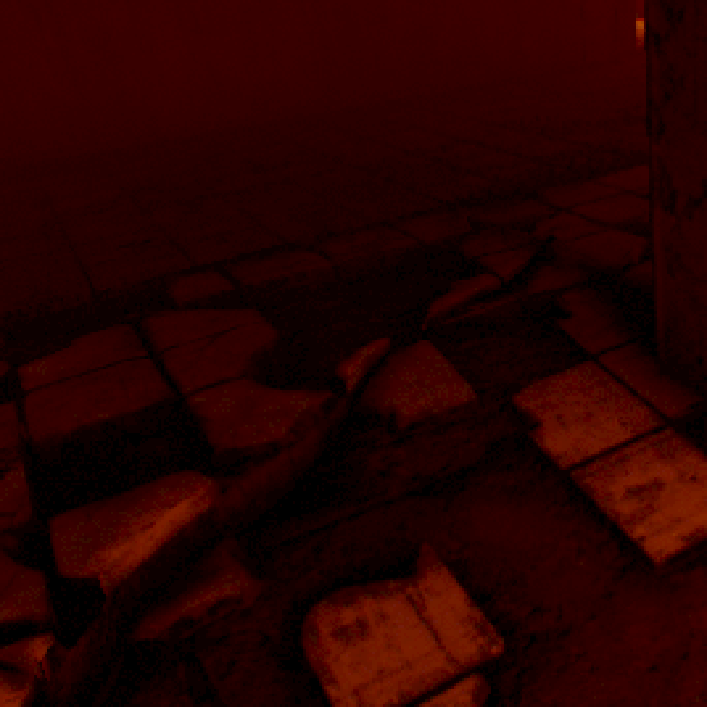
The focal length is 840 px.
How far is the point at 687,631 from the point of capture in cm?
259

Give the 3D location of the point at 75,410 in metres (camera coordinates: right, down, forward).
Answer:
(-1.08, 0.21, 3.79)

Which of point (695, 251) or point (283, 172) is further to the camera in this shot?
point (283, 172)

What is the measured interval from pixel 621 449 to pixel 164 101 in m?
7.60

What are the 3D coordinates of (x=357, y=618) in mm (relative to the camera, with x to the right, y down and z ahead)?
(41, 827, 2773)

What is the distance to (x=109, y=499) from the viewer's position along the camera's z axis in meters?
3.14

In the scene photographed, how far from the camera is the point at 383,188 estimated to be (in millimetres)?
6374

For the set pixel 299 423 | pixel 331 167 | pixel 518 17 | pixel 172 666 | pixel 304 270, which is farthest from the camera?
pixel 518 17

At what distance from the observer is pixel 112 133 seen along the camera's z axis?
9.44 metres

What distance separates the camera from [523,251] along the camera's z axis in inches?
185

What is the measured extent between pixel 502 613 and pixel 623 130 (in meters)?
5.51

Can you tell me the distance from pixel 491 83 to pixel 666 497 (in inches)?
344

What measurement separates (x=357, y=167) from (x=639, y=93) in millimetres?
3664

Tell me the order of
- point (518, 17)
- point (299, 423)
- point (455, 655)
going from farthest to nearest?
point (518, 17) > point (299, 423) > point (455, 655)

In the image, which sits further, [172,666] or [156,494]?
[156,494]

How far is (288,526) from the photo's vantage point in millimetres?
3229

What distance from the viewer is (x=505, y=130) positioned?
7.78 m

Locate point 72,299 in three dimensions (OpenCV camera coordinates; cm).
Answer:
(-148, -32, 509)

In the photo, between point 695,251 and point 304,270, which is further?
point 304,270

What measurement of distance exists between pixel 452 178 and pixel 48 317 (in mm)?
2939

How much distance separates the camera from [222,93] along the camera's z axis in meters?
9.68

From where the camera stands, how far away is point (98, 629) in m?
2.77

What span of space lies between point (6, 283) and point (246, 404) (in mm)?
2588
